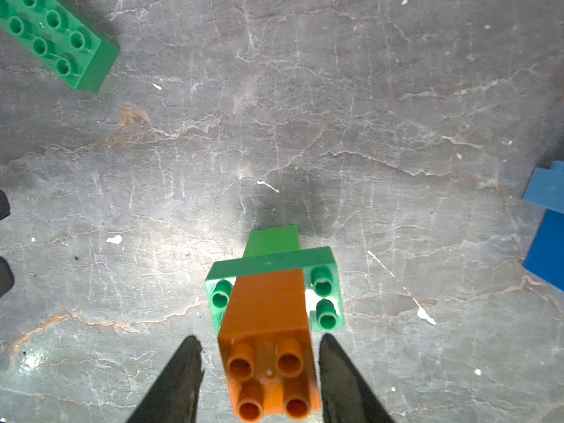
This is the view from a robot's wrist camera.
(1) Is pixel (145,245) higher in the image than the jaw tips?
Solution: Yes.
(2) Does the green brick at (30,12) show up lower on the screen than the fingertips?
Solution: No.
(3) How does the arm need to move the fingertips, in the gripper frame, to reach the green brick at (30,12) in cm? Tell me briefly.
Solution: Should be 12.9 cm to the left, 10.2 cm up and 11.4 cm forward.
